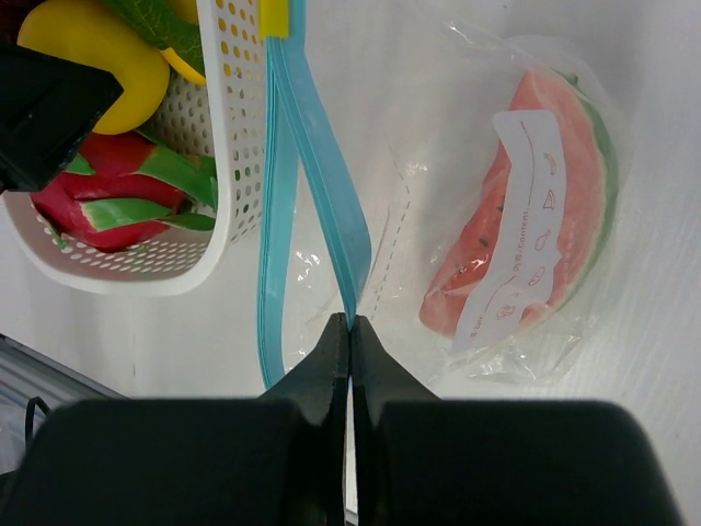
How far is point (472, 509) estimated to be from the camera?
2.9cm

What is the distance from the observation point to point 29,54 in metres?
0.194

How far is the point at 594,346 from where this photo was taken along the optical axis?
255mm

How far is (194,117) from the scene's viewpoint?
0.329 meters

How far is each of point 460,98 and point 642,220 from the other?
0.399ft

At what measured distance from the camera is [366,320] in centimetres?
13.7

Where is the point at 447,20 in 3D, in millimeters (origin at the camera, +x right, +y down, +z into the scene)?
(54, -143, 246)

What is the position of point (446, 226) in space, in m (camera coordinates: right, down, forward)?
(0.059, -0.027, 0.276)

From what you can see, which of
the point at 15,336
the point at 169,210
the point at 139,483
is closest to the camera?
the point at 139,483

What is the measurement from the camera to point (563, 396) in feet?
0.885

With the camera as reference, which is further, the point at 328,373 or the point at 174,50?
the point at 174,50

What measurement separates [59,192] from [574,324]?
1.123ft

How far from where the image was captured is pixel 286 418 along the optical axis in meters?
0.036

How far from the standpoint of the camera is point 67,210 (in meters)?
0.288

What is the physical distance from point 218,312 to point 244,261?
0.205 feet

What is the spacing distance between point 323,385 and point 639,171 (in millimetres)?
221

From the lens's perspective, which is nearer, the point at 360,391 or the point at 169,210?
the point at 360,391
